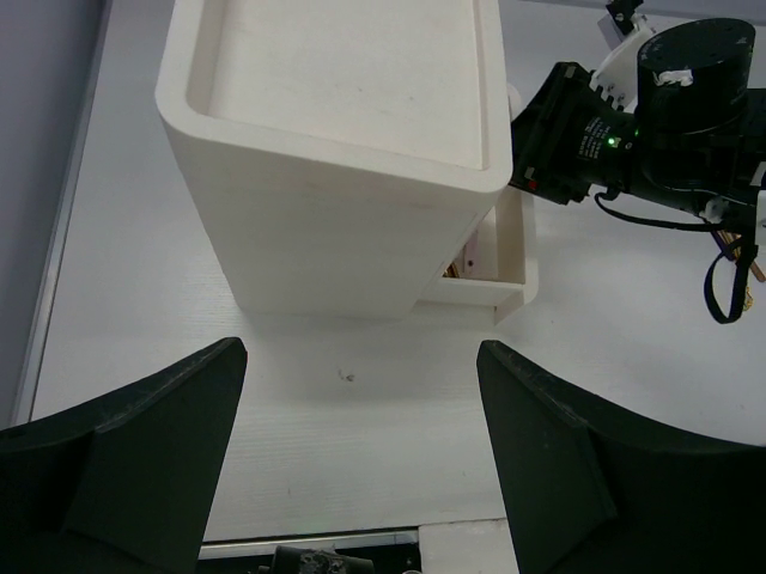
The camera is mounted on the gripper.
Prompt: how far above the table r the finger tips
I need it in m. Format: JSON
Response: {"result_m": 0.318}

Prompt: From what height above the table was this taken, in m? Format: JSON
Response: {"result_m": 0.463}

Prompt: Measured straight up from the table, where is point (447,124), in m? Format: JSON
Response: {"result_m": 0.237}

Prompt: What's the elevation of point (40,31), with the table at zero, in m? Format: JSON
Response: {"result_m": 0.057}

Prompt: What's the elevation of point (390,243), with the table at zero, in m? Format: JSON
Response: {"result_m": 0.175}

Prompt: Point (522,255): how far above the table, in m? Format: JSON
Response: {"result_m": 0.067}

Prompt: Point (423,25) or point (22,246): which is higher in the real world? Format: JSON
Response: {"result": "point (423,25)"}

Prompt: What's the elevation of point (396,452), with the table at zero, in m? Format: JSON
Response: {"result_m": 0.000}

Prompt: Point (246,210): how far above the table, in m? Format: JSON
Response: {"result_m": 0.202}

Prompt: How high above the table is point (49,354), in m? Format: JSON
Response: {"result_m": 0.000}

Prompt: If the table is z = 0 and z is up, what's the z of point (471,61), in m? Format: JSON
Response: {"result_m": 0.240}

